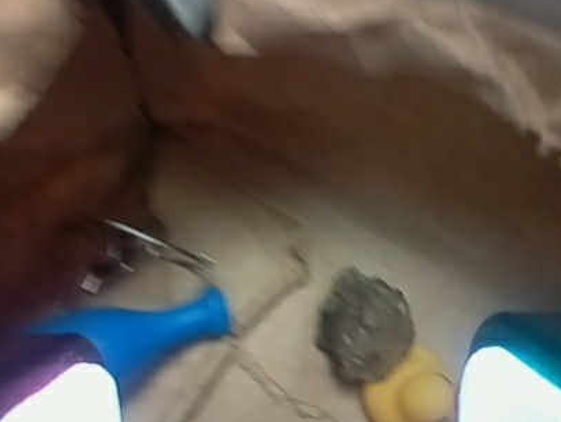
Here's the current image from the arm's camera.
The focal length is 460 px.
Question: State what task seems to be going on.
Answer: The gripper seems to be reaching toward a group of small mixed objects, perhaps to pick one up.

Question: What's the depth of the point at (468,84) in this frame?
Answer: around 110 millimeters

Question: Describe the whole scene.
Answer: A blurry view looks down on a pale surface bordered by dark reddish-brown areas, with crumpled beige material near the top. A blue object with a rounded end, a rough grey lump, a yellow rounded object and some thin metallic-looking pieces lie on it. Glowing gripper tips show at the lower left and lower right corners.

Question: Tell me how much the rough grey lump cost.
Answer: I can't tell its price from the photo.

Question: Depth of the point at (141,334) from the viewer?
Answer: around 149 millimeters

